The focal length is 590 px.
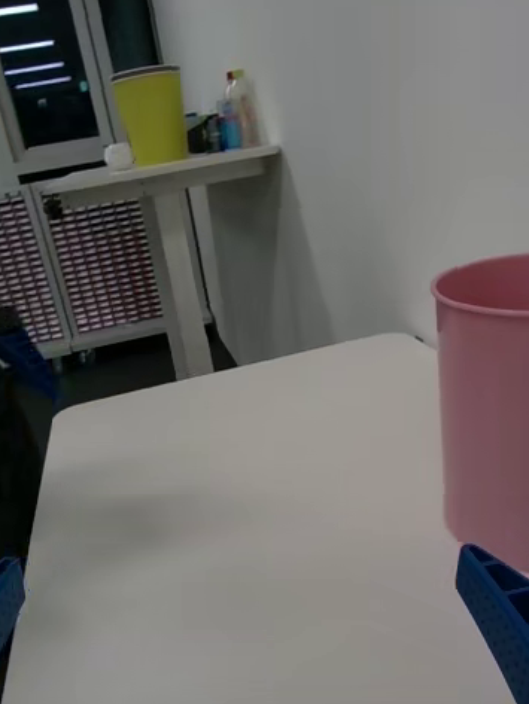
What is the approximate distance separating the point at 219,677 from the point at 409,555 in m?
0.195

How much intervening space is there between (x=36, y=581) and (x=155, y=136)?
1.411 meters

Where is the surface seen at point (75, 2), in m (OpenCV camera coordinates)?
(-1.017, -1.875, 3.235)

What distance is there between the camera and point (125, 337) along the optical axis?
3.583m

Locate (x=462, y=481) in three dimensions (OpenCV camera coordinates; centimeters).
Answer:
(16.3, 10.7, 48.2)

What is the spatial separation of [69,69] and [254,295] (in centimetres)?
202.0

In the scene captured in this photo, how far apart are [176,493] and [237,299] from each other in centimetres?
201.8

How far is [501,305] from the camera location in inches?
20.96

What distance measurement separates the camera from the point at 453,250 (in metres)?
0.859

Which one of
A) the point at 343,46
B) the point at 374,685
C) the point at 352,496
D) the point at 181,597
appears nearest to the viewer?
the point at 374,685

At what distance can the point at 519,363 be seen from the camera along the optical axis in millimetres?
404

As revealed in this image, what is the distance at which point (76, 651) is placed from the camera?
1.450 feet

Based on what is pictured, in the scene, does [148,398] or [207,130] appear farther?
[207,130]

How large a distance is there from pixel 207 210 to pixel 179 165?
133.6 cm

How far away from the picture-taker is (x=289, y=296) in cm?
176.2

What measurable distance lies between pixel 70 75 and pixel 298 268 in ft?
8.142

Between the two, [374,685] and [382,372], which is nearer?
[374,685]

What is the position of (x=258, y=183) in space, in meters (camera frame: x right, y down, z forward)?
(-0.020, -0.512, 1.841)

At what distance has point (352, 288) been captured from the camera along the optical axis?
1263 mm

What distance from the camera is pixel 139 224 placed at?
11.354 ft

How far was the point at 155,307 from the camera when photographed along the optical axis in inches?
143.12

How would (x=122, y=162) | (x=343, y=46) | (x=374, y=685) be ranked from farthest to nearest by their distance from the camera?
1. (x=122, y=162)
2. (x=343, y=46)
3. (x=374, y=685)

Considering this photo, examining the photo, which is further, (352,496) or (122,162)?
(122,162)
